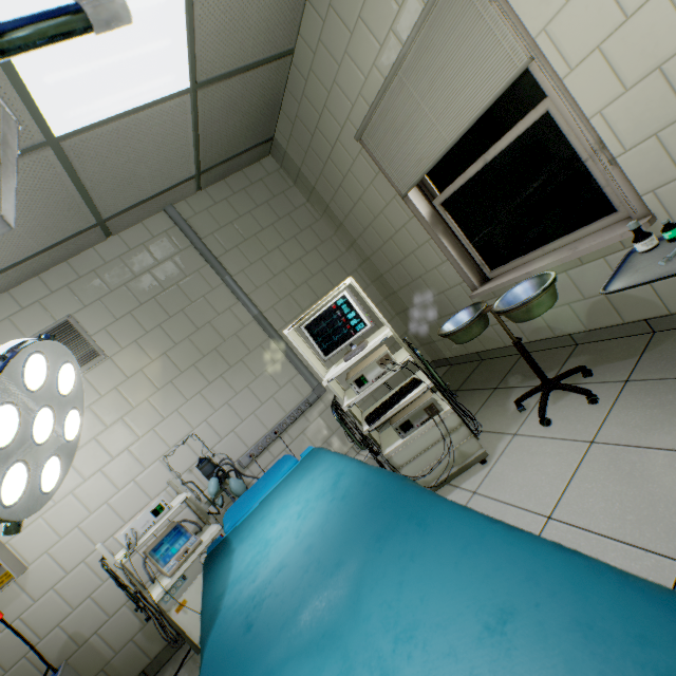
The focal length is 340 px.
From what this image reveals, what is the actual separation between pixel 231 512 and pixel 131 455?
1637 millimetres

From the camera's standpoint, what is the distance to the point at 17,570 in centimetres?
253

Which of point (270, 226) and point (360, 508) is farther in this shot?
point (270, 226)

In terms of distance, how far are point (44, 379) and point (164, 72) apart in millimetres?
2111

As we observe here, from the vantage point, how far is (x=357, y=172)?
3.21m

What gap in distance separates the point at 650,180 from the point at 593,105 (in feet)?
1.61

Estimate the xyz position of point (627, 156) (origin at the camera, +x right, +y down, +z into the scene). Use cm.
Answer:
(152, -95, 177)

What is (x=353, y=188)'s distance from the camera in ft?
11.1

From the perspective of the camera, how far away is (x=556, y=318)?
2.66 m

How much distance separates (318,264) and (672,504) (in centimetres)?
343

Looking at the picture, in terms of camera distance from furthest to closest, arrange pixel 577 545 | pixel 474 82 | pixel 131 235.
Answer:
1. pixel 131 235
2. pixel 474 82
3. pixel 577 545

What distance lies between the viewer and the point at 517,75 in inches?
72.4

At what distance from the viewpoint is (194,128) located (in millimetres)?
2818

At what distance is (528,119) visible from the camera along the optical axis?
2.07m

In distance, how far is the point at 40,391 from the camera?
1.18m

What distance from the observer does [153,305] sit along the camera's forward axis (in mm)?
3293

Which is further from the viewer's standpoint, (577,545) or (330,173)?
(330,173)

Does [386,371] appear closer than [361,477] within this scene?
No

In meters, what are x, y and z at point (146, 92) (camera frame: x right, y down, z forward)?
(-1.26, -1.61, 2.22)

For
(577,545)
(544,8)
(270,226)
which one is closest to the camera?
(577,545)

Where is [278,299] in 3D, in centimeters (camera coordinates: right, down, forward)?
(-66, -43, 374)

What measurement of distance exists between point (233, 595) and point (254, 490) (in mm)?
857

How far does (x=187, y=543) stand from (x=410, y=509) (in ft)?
7.60
